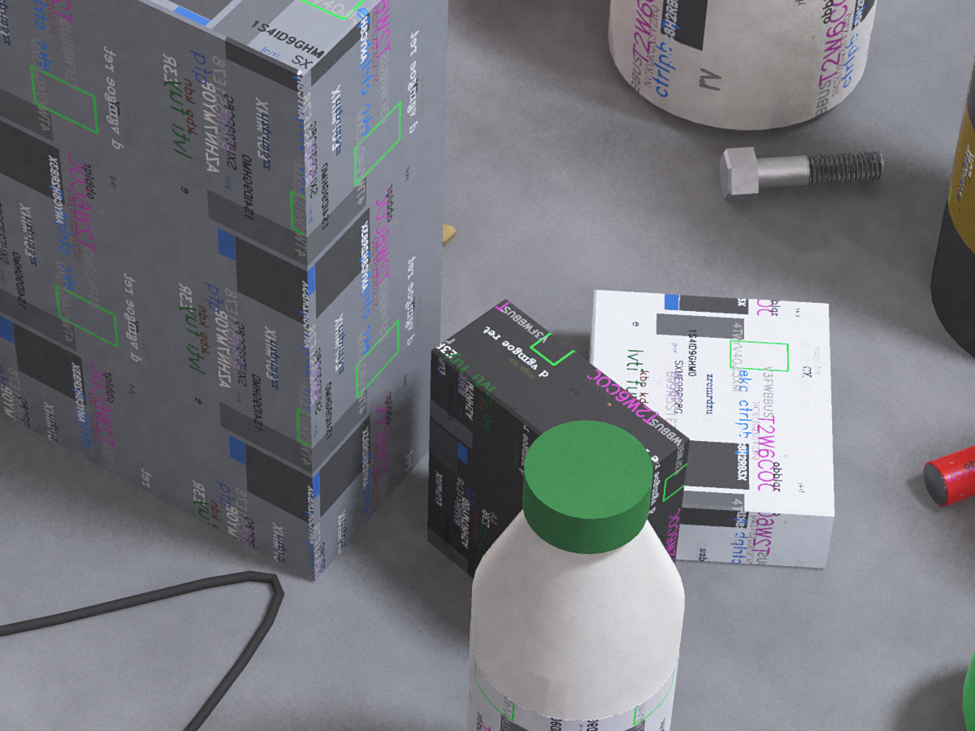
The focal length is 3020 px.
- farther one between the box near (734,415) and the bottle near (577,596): box
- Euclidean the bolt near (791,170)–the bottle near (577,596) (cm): 30.6
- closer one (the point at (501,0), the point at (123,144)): point at (123,144)
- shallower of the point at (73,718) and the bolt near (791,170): point at (73,718)
